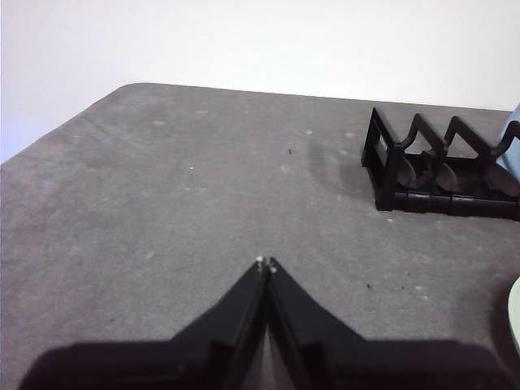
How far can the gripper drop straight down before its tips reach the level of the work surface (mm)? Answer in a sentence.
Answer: I'd estimate 126 millimetres.
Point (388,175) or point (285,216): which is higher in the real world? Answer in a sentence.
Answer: It's point (388,175).
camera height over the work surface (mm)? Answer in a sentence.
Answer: It's 219 millimetres up.
